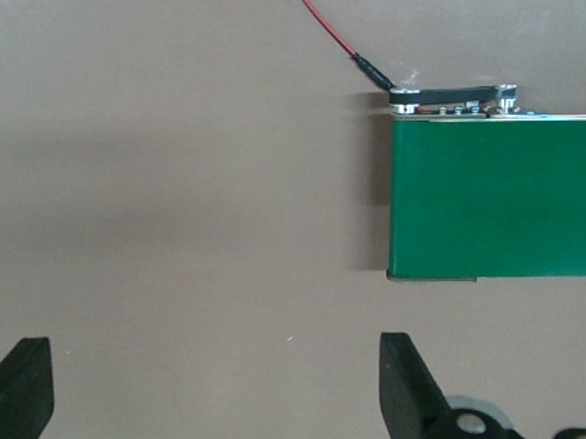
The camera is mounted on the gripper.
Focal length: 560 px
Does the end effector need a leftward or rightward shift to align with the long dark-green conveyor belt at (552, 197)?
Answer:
right
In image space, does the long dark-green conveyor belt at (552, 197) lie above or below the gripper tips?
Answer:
above
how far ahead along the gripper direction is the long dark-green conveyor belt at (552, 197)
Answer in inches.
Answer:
13.2 in
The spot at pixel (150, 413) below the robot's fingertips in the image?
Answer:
yes
